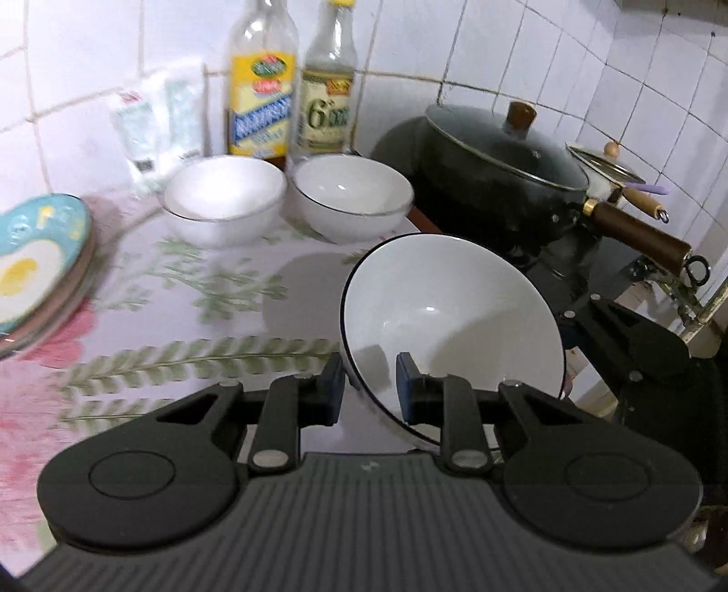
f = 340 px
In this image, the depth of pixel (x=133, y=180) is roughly 32.0 centimetres.
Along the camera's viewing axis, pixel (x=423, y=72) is 46.3 centimetres out.
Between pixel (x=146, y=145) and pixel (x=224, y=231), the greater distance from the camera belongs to pixel (x=146, y=145).
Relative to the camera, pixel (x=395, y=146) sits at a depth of 54.7 centimetres.
